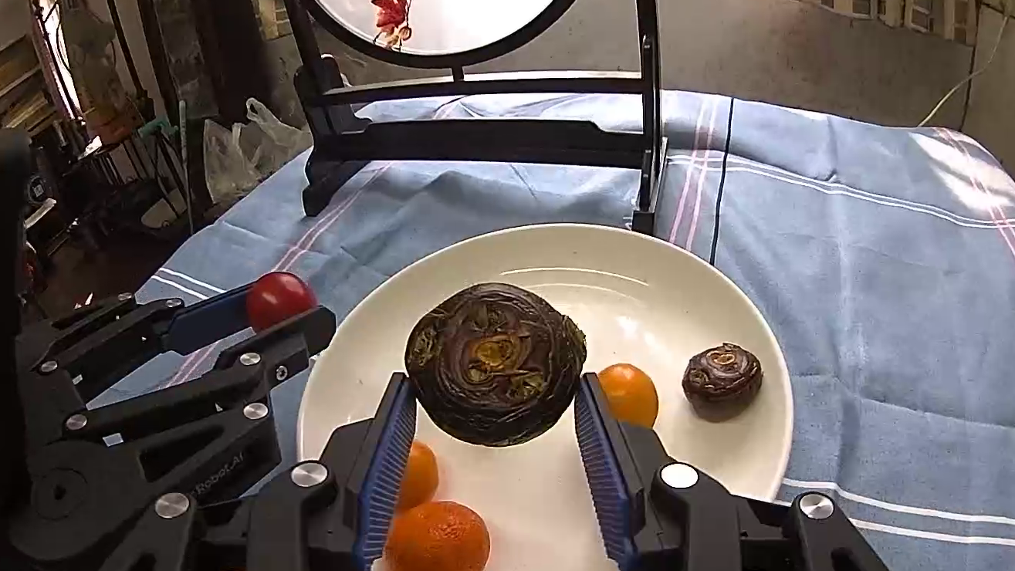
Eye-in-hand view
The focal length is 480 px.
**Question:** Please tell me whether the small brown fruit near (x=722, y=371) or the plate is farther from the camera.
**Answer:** The plate.

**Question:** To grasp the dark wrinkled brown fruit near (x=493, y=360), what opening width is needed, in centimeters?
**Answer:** Approx. 4.1 cm.

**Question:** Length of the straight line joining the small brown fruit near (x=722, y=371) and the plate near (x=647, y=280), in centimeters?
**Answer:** Approx. 9.2 cm.

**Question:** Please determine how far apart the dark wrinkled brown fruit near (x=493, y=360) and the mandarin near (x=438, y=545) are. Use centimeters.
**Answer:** Approx. 10.5 cm.

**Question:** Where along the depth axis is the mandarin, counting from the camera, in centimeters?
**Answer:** Approx. 16.2 cm.

